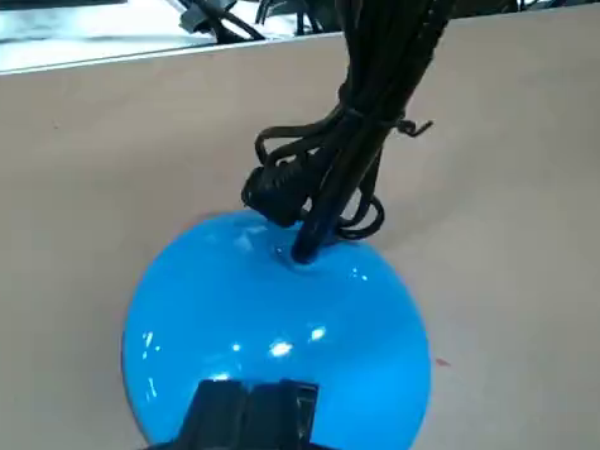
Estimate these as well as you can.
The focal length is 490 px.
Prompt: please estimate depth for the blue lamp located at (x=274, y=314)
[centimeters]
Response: Approx. 22 cm

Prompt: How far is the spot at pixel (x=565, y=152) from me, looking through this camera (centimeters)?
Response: Approx. 36 cm

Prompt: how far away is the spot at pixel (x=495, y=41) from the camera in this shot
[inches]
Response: Approx. 16 in

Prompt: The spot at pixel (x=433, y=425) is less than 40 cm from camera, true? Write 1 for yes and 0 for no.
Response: 1

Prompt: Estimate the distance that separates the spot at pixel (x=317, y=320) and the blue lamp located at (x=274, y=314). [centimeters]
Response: Approx. 2 cm

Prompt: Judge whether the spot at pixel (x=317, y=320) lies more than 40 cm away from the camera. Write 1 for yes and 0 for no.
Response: 0

